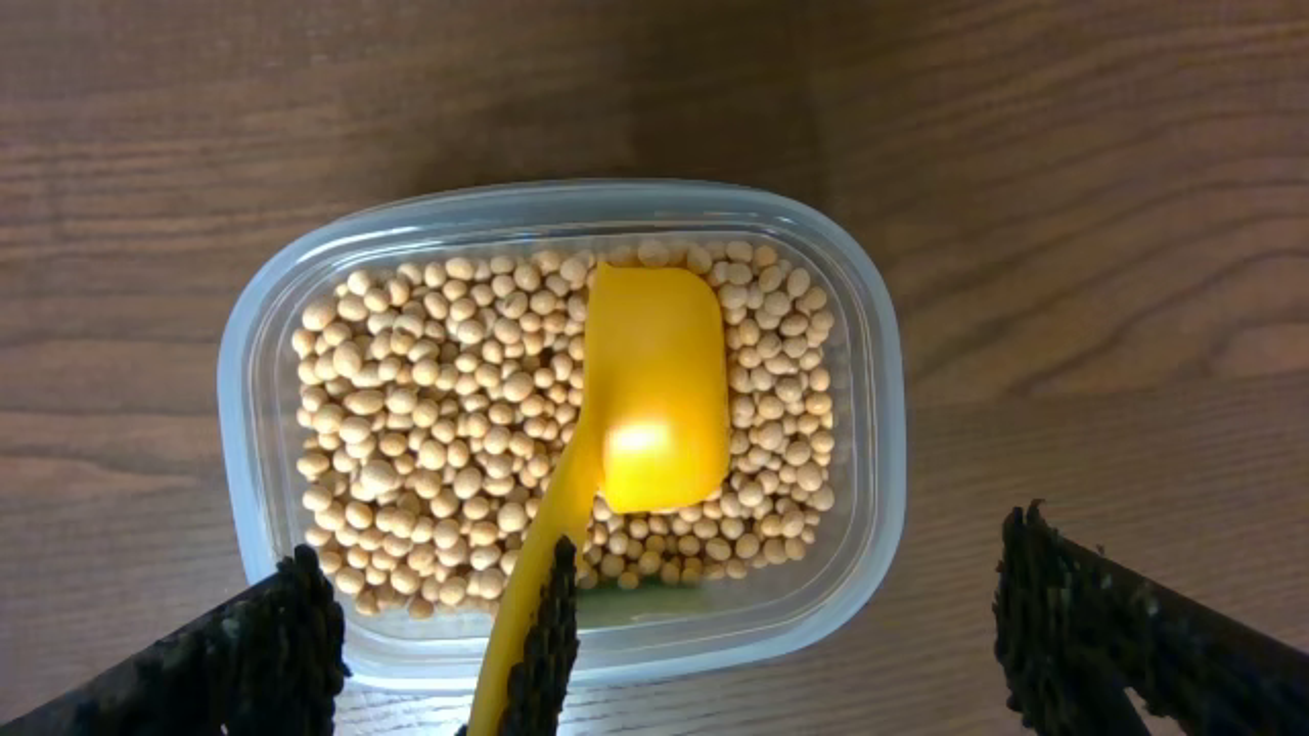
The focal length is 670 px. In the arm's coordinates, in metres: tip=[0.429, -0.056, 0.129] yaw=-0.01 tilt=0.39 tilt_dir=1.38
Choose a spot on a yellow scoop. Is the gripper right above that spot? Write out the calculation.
Yellow scoop: at (647, 448)
Where the gripper would land: (629, 500)
Gap right in the picture ≈ 0.003 m
Gap up in the picture ≈ 0.013 m
Picture right, in the arm's axes = (cos(yaw), sin(yaw)) = (cos(-0.01), sin(-0.01)) = (1.000, -0.010)
Picture up, in the arm's axes = (-sin(yaw), cos(yaw)) = (0.010, 1.000)
Move = gap right * picture right + gap up * picture up = 0.003 * (1.000, -0.010) + 0.013 * (0.010, 1.000) = (0.003, 0.013) m
New position = tip + move = (0.429, -0.056) + (0.003, 0.013) = (0.432, -0.043) m
Distance to move = sqrt(0.003^2 + 0.013^2) = 0.013 m
Lined up (within 0.02 m)? 0.013 < 0.02, so yes
